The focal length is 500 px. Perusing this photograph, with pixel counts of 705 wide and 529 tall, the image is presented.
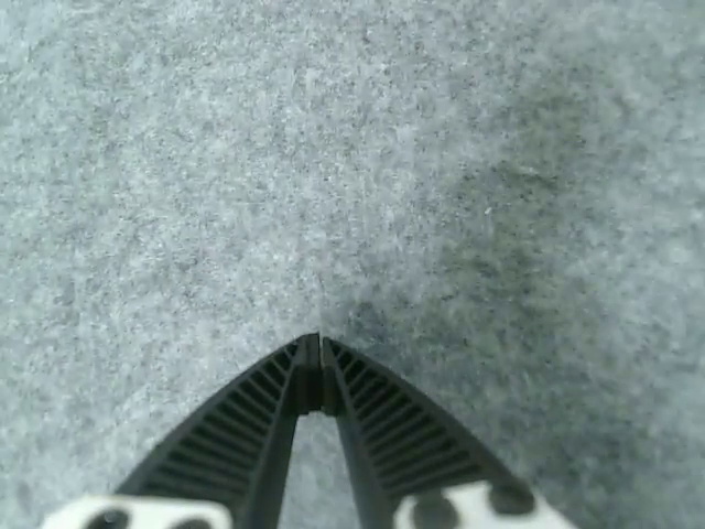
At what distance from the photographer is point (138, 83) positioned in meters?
0.183

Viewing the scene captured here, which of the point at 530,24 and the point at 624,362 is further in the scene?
the point at 530,24

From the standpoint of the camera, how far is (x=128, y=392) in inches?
6.27

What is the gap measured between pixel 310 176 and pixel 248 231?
0.028m

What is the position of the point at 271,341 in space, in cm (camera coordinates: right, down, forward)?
(-2.5, 2.4, 15.6)

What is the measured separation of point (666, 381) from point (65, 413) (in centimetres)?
18.2

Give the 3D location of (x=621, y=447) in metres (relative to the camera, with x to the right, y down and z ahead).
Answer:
(0.074, 0.050, 0.136)

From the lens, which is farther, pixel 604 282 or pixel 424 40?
pixel 424 40

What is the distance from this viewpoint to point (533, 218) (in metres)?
0.152

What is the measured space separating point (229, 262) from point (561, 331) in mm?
105

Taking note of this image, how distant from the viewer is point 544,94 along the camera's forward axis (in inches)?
6.30

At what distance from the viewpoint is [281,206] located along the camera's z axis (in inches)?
6.52

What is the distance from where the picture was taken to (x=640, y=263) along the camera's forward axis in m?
0.145

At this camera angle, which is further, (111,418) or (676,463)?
(111,418)

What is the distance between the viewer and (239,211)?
0.167 meters

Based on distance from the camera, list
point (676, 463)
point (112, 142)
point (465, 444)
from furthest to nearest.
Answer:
1. point (112, 142)
2. point (676, 463)
3. point (465, 444)

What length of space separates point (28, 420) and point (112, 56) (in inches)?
5.21

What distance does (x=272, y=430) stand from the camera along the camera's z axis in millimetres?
95

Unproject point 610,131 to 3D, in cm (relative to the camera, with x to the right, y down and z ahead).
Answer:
(8.0, -4.1, 15.5)

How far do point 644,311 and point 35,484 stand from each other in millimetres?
193

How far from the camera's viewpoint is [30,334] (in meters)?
0.169

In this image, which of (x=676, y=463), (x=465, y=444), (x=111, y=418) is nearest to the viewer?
(x=465, y=444)

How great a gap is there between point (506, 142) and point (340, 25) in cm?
7.2
